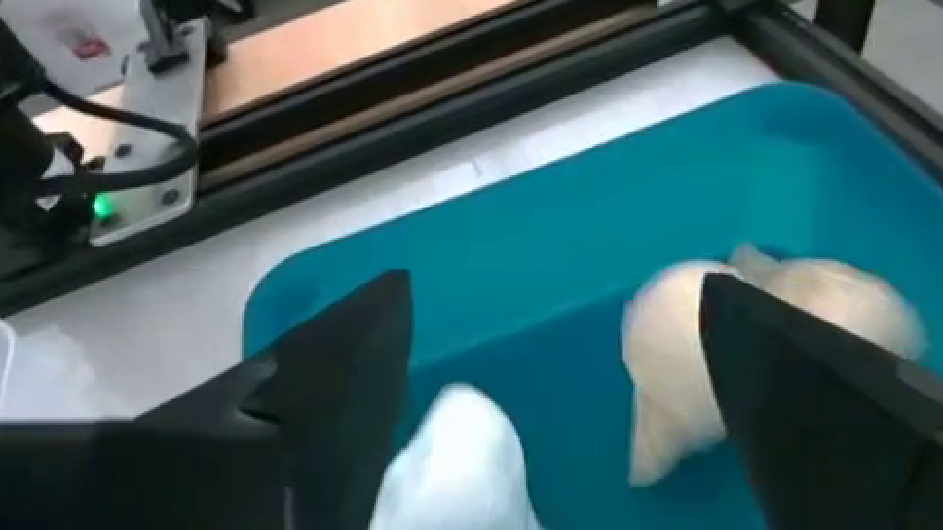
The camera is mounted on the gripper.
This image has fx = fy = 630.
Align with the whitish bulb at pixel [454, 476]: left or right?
Left.
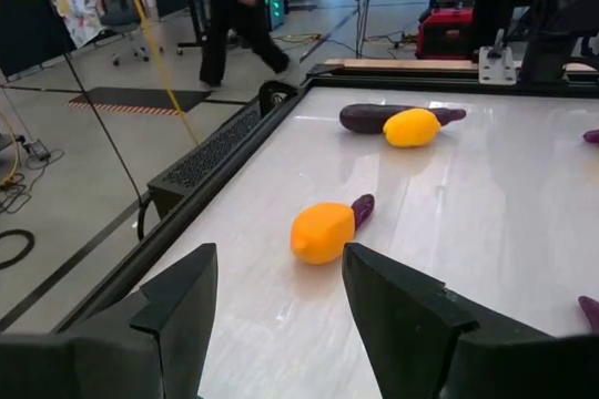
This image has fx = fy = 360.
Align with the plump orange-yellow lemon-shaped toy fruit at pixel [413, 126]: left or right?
Right.
